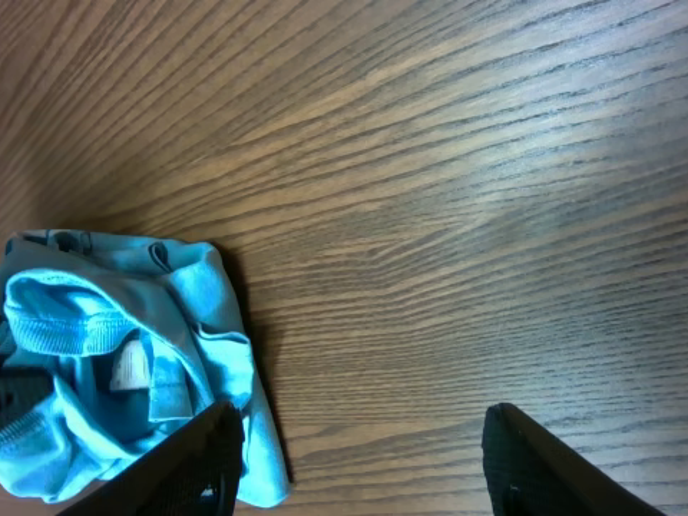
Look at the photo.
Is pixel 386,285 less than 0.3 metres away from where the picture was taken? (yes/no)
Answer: yes
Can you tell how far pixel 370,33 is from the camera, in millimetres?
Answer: It's about 191 millimetres away.
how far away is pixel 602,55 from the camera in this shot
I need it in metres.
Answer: It's roughly 0.153 metres from the lens.
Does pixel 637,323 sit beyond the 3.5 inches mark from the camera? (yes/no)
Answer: yes
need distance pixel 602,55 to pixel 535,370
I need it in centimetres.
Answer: My estimate is 12.4 centimetres.
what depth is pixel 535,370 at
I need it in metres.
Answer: That's 0.195 metres.
